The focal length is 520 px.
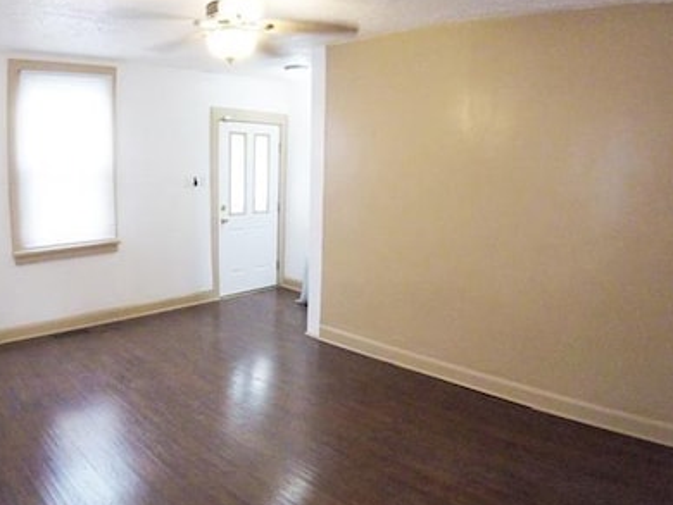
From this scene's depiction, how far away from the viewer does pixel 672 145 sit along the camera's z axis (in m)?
2.96

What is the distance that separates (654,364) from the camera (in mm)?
3118

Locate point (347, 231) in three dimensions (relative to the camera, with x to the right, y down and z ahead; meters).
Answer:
(0.08, -0.17, 4.35)

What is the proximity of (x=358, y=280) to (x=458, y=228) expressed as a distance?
1.00m

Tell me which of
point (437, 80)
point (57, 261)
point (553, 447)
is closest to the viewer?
point (553, 447)

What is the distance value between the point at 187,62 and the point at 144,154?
967 mm

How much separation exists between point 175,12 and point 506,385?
3191 millimetres

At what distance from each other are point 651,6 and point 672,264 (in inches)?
54.7

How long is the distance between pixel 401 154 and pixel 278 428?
2.16 meters

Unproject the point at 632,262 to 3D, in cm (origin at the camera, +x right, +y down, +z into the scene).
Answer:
(168, 6, 312)

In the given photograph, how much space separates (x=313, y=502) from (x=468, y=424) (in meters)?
1.26

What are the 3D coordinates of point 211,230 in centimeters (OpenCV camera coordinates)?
(-140, -25, 562)

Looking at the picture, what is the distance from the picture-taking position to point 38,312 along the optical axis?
444 centimetres

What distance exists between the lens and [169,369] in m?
3.82

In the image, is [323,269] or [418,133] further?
[323,269]

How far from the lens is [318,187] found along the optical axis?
14.8 feet

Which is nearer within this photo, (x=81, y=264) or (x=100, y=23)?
(x=100, y=23)

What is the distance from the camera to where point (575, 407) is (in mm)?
3374

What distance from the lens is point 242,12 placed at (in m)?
2.51

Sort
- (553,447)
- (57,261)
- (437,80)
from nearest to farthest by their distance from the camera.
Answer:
(553,447) < (437,80) < (57,261)

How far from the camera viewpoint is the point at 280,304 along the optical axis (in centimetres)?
573

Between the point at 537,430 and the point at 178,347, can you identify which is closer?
the point at 537,430

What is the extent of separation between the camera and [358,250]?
4.30m
